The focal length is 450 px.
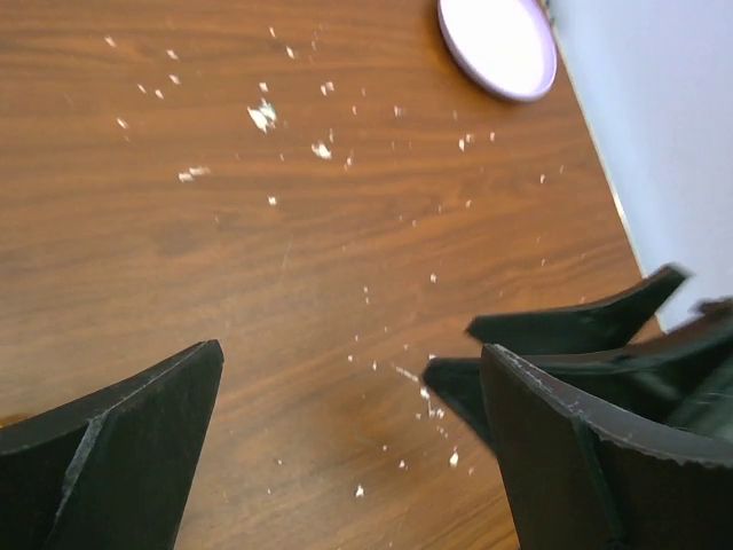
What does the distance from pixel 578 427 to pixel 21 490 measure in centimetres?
9.0

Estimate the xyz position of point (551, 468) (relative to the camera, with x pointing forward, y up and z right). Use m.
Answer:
(0.091, -0.039, 0.037)

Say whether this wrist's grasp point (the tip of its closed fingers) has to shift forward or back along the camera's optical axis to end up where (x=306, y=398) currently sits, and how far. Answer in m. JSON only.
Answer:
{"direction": "forward", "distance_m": 0.233}

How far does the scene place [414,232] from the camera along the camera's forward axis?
0.475 m

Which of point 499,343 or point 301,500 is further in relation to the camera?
point 301,500

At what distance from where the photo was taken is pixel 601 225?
63.3 cm

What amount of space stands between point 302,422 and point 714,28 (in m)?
0.703

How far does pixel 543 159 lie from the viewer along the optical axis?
0.606 meters

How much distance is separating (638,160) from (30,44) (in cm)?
76.0

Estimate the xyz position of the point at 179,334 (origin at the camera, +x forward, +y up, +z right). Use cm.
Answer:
(34.7, -4.3, -15.2)

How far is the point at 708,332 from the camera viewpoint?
0.142 m

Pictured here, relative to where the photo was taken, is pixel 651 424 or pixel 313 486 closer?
pixel 651 424

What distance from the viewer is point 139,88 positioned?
0.374m

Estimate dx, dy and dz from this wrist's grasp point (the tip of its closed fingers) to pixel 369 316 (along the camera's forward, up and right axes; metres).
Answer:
(0.279, -0.012, 0.004)

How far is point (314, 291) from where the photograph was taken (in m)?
0.407

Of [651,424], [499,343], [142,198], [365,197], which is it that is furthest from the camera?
[365,197]

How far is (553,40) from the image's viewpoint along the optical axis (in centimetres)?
69.8

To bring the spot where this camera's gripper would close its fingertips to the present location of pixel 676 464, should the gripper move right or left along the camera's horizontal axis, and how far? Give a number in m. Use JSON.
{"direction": "right", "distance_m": 0.046}

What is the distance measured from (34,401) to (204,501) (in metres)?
0.135

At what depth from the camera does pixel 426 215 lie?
0.487 m

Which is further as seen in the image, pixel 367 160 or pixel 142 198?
pixel 367 160

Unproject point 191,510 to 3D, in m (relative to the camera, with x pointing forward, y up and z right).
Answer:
(0.323, -0.169, -0.133)

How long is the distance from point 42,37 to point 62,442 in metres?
0.409

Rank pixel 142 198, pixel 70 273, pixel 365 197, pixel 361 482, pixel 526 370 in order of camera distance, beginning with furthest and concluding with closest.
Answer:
1. pixel 365 197
2. pixel 361 482
3. pixel 142 198
4. pixel 70 273
5. pixel 526 370

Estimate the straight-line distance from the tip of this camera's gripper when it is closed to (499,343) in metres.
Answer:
0.156

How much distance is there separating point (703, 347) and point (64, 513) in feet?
0.567

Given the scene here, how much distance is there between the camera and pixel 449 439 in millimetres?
438
